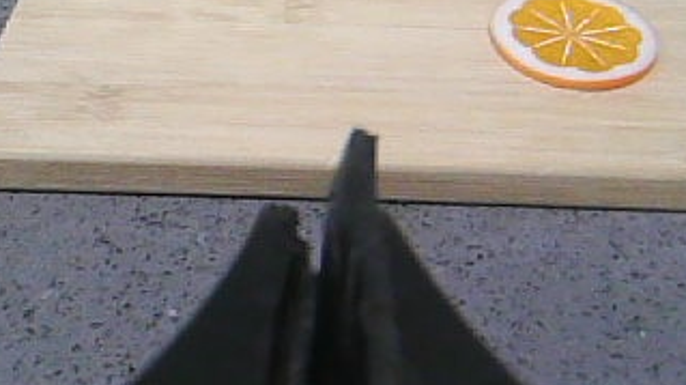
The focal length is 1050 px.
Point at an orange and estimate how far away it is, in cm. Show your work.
Location: (575, 39)
Opposite edges: (491, 22), (655, 55)
Size in pixels = √((655 − 491)² + (55 − 22)²) = 167 px
True size ≈ 5.8 cm
Depth = focal length × true size ÷ size in pixels = 1050 × 5.8 ÷ 167 = 36.5 cm
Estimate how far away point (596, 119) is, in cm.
34.4
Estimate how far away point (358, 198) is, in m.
0.116
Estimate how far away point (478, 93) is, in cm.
35.3
